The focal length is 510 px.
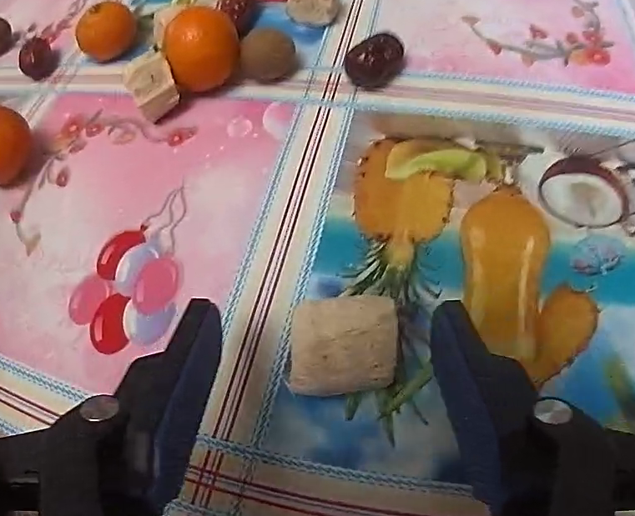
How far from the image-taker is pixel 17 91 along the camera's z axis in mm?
228

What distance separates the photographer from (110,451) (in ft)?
0.24

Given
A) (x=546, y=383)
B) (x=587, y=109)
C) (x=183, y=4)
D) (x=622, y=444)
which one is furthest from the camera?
(x=183, y=4)

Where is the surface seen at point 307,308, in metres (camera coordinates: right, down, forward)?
(-0.003, 0.013, 0.130)

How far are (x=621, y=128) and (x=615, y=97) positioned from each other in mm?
18

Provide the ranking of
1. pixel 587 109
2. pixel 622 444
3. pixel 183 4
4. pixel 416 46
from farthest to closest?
pixel 183 4 > pixel 416 46 > pixel 587 109 > pixel 622 444

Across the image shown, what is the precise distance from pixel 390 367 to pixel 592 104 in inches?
5.25

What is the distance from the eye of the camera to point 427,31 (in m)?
0.21

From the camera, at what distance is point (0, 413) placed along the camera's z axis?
5.48 inches

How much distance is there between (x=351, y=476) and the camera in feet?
0.40

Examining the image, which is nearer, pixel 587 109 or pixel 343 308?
pixel 343 308

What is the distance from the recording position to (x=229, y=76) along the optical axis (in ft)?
0.63

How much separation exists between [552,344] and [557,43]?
138 mm

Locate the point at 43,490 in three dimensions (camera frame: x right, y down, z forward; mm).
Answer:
(-38, 35, 60)

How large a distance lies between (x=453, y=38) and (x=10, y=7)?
301mm

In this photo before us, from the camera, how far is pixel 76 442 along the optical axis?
0.07 metres

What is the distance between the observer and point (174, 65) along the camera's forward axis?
0.18 meters

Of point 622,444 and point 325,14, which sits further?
point 325,14

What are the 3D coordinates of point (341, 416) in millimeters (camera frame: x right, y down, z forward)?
(6, 42, 131)

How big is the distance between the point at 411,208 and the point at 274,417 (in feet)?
0.26

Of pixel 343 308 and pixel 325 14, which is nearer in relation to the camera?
pixel 343 308

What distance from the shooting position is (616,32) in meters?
0.19

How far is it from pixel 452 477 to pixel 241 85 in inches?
6.53
